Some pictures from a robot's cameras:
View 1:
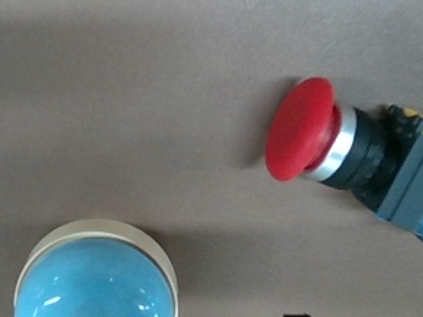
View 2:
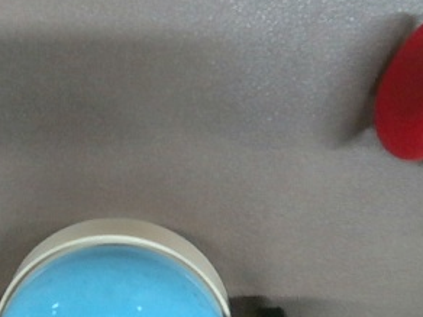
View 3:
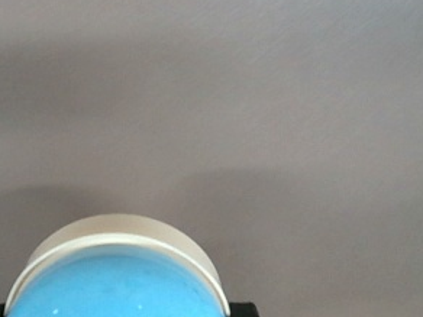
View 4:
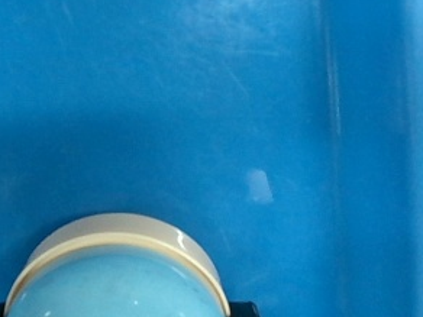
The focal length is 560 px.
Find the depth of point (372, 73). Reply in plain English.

5.8 inches from the camera.

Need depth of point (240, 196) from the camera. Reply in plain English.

Roughly 6.6 inches from the viewpoint.

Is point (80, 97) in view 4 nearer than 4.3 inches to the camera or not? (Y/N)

N

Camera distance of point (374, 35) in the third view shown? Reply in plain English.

About 8.2 inches from the camera.

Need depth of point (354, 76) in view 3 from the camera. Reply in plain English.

It's roughly 8.3 inches from the lens.

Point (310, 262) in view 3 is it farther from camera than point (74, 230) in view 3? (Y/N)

Y

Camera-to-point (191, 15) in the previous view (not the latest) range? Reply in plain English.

Point (191, 15) in the previous view (not the latest) sits about 7.8 inches away.

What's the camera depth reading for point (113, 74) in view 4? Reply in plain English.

I'd estimate 6.2 inches.

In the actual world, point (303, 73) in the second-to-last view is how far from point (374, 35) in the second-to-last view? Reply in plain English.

Roughly 1.1 inches in a straight line.

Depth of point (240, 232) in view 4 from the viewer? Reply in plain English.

I'd estimate 6.7 inches.

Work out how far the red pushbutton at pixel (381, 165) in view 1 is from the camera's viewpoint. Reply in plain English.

Close to 7.7 inches.

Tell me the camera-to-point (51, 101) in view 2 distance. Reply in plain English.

Estimated at 5.6 inches.

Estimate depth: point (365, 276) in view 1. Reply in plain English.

Roughly 9.3 inches.

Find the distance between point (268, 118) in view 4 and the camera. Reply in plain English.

6.5 inches, roughly.

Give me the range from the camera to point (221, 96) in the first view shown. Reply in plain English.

Point (221, 96) in the first view shown sits about 8.3 inches away.

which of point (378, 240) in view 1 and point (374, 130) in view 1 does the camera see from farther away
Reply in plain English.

Point (378, 240) in view 1, by depth.

